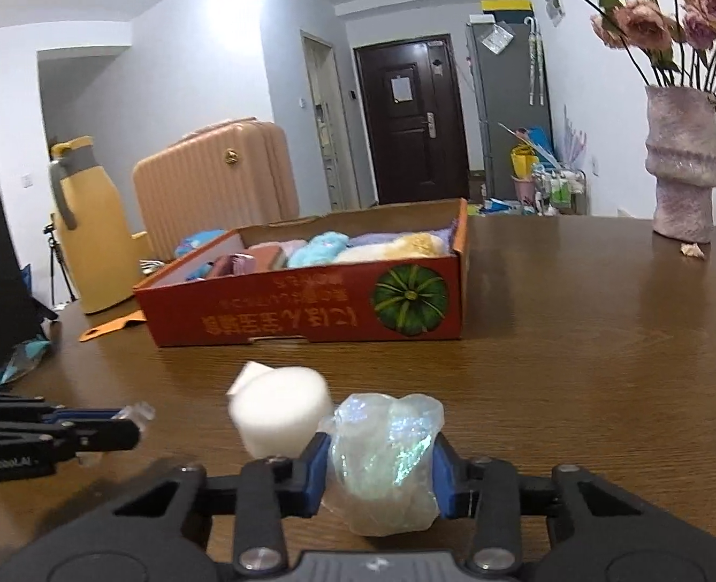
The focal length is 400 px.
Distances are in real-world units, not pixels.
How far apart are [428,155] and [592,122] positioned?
123.15 inches

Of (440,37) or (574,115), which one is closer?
(574,115)

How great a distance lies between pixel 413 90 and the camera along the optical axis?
4.298m

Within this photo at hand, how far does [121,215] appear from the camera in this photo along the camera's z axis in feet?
2.022

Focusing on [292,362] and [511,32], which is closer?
[292,362]

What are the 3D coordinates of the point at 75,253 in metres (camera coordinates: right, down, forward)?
(-0.482, -0.083, 0.555)

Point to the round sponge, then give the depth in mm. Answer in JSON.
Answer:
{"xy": [279, 406], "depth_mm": 198}

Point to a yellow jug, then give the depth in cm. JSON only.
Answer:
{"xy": [86, 229], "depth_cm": 55.2}

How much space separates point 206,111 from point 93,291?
2.741 metres

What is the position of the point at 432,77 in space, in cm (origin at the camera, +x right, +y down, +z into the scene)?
(82.2, -255.5, 417.3)

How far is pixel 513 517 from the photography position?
6.1cm

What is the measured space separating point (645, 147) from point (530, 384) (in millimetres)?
1228

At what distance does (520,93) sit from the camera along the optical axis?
8.338 feet

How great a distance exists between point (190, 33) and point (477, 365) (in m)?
3.503

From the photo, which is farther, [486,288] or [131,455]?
[486,288]

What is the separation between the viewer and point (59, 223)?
0.537 meters

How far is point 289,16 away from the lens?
2888mm

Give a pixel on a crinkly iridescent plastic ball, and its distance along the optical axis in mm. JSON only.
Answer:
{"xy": [386, 466], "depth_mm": 114}

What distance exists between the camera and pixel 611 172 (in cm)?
135.6

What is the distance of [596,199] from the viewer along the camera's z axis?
1.598 m
